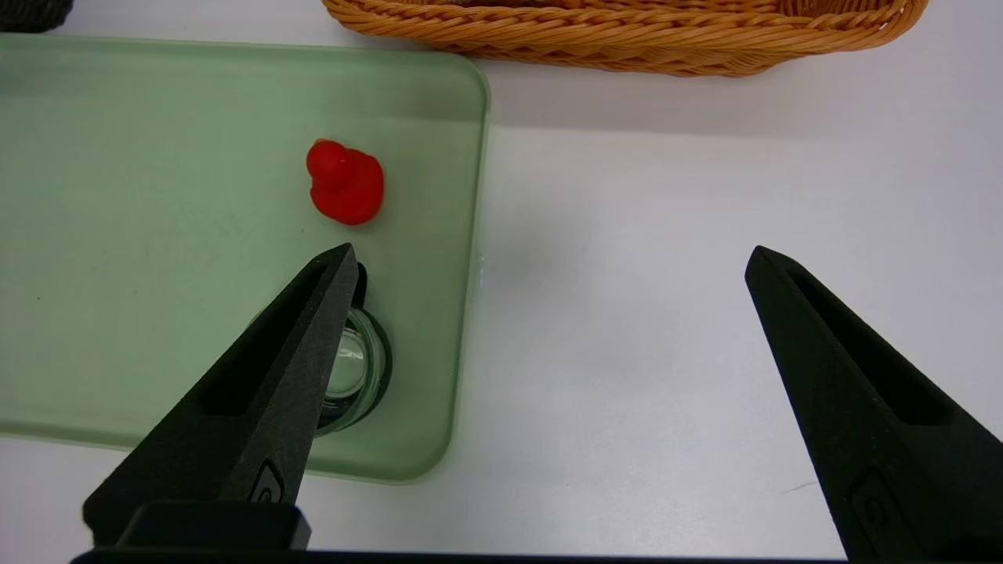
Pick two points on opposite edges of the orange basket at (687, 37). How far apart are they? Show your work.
Physical span ≈ 23.4 cm
Edge pixels: (407, 37), (895, 37)
Span in pixels = 895 − 407 = 488 px
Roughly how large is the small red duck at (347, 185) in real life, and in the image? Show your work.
Physical span ≈ 4.5 cm
Edge pixels: (307, 170), (382, 199)
Span in pixels = √((382 − 307)² + (199 − 170)²) = 80 px
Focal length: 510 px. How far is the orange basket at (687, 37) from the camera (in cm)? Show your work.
Distance = focal length × physical span ÷ span in pixels = 510 × 23.4 ÷ 488 = 24.5 cm
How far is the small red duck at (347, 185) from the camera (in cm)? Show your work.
Distance = focal length × physical span ÷ span in pixels = 510 × 4.5 ÷ 80 = 28.7 cm
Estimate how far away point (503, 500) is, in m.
0.30
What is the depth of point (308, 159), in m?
0.29
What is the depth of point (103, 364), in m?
0.33
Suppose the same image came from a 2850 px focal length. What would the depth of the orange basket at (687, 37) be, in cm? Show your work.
Distance = focal length × physical span ÷ span in pixels = 2850 × 23.4 ÷ 488 = 136.7 cm
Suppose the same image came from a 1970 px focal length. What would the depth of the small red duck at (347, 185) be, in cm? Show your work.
Distance = focal length × physical span ÷ span in pixels = 1970 × 4.5 ÷ 80 = 110.8 cm
